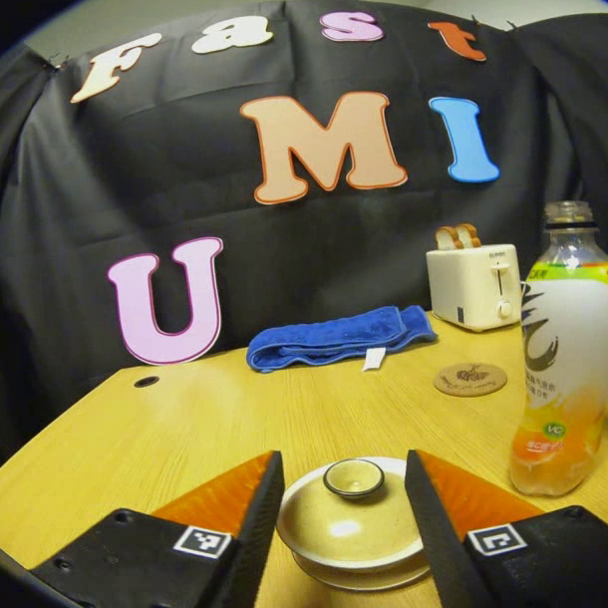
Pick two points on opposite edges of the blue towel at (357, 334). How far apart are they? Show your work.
Actual size: about 34.4 cm
Edges: (247, 356), (428, 321)
Apparent size = sqrt((428 - 247)^2 + (356 - 321)^2) = 184 px
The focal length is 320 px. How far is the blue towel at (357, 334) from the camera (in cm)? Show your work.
Distance from the camera = focal length * actual size / apparent size = 320 * 34.4 / 184 = 59.8 cm
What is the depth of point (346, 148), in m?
0.64
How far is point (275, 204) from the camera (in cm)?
64.3
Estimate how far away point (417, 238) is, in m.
0.72
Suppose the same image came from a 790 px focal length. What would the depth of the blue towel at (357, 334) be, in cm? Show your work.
Distance from the camera = focal length * actual size / apparent size = 790 * 34.4 / 184 = 147.7 cm
